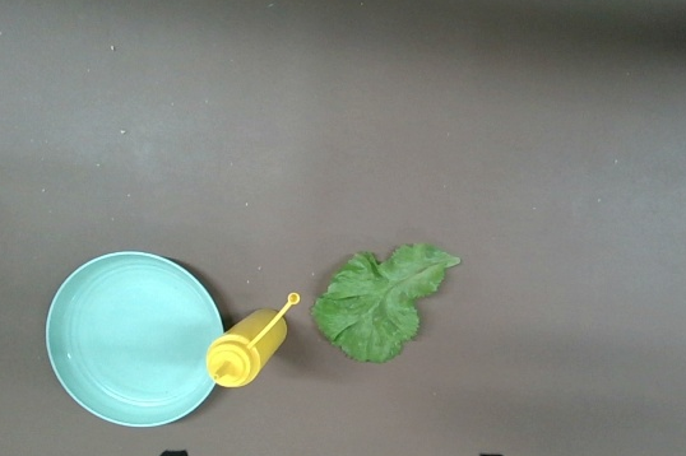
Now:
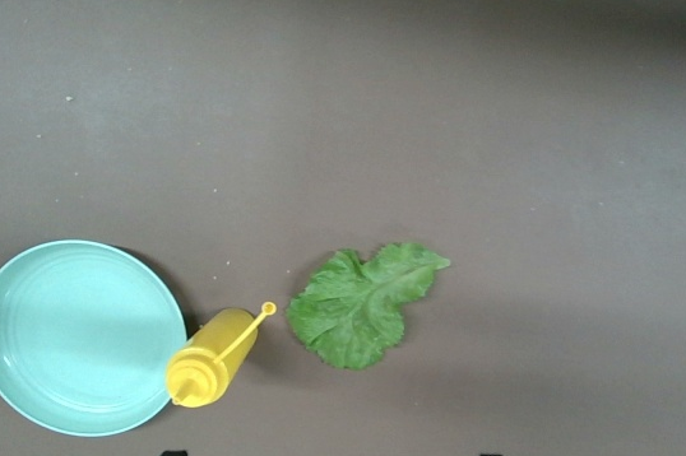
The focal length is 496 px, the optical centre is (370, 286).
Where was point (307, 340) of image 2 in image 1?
[332, 336]
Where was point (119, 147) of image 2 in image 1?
[164, 170]
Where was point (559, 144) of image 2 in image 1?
[555, 148]
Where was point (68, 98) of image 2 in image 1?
[122, 132]
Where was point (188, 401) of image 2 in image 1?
[225, 380]
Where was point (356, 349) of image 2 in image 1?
[376, 343]
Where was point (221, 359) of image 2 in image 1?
[253, 345]
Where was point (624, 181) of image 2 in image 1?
[620, 179]
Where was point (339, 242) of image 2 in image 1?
[358, 246]
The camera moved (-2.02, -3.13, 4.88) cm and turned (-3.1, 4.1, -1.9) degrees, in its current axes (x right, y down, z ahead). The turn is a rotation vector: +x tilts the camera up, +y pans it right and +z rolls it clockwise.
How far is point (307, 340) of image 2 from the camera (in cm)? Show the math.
Same point in image 1: (332, 336)
Lens distortion: small
Without the rotation = (332, 336) rotated by (3.1, -4.1, 1.9) degrees = (295, 307)
Disparity in y = 307 - 340 = -33 px
Pixels from centre = 307 - 286 = 21 px
Depth = (focal length * move down - pixels from centre * move ahead) / disparity = (496 * (-3.13) - 21 * 4.88) / (-33) = (-1552.48 - 102.48) / (-33) = -1654.96 / (-33) = 50.2 cm
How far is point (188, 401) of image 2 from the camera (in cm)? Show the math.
Same point in image 1: (225, 380)
Lens distortion: small
Without the rotation = (225, 380) rotated by (3.1, -4.1, 1.9) degrees = (184, 349)
Disparity in y = 349 - 401 = -52 px
Pixels from centre = 349 - 286 = 63 px
Depth = (focal length * move down - pixels from centre * move ahead) / disparity = (496 * (-3.13) - 63 * 4.88) / (-52) = (-1552.48 - 307.44) / (-52) = -1859.92 / (-52) = 35.8 cm
